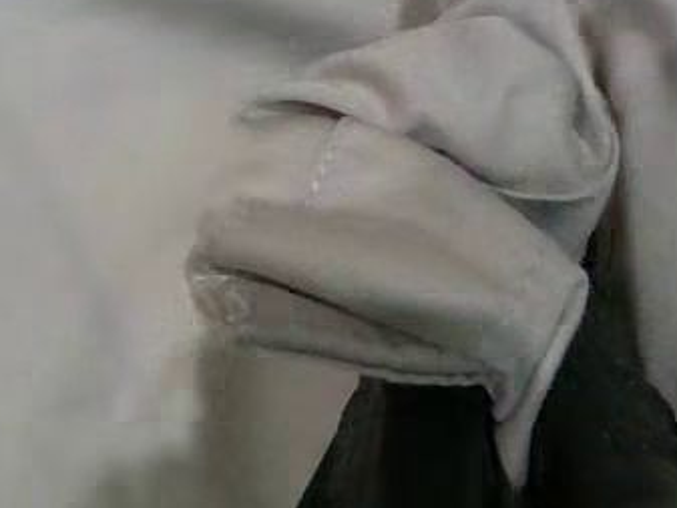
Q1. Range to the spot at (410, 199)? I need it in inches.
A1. around 2.7 inches

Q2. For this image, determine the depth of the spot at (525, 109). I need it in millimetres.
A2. around 85 millimetres

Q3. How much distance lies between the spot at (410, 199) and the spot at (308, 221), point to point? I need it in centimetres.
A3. around 0.9 centimetres

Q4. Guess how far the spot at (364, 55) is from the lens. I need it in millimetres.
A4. around 85 millimetres

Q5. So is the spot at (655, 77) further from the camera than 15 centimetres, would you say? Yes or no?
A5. no

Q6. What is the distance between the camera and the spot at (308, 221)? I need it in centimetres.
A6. around 6.8 centimetres

